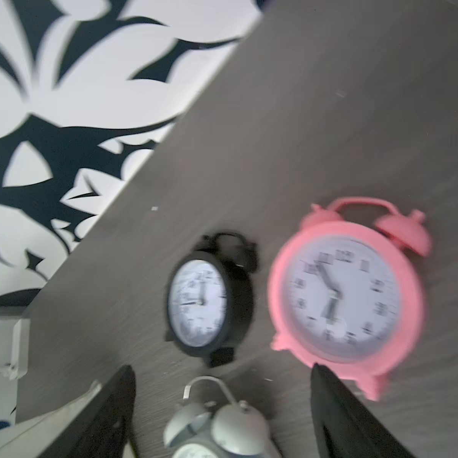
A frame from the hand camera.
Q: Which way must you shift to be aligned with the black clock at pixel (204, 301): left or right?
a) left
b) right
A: a
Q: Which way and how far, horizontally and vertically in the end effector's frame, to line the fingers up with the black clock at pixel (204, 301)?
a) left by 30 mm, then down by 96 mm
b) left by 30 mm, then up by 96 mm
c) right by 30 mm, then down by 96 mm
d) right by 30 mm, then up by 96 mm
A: a
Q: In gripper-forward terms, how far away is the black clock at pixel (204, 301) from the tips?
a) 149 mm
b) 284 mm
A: a
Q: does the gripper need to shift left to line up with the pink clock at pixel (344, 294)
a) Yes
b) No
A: b
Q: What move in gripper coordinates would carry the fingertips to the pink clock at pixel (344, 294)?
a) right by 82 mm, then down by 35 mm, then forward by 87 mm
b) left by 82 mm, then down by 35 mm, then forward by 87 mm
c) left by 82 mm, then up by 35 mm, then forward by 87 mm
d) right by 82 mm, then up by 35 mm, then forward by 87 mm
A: a
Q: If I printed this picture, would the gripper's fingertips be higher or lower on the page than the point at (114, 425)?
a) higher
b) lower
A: a
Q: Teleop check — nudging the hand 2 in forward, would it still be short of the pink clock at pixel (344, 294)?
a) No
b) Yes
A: b
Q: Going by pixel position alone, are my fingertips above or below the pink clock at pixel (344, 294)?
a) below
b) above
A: a
